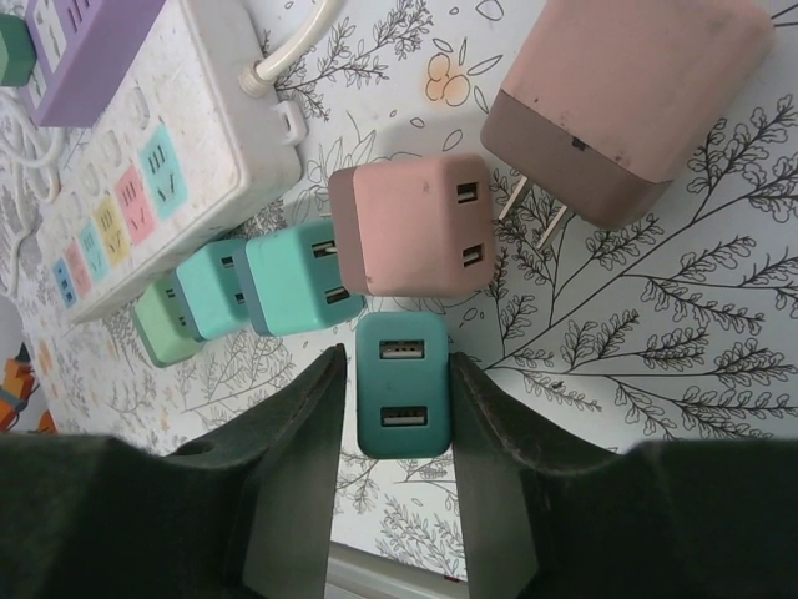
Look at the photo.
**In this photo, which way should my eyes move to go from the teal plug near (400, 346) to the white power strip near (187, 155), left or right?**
Left.

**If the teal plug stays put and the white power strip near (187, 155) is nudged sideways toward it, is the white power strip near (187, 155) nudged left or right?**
Right.

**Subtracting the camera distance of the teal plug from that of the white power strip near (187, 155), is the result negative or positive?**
Positive.

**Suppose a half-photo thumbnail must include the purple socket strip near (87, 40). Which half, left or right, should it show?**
Left.

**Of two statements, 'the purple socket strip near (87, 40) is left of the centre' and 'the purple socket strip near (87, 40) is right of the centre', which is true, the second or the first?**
The first.

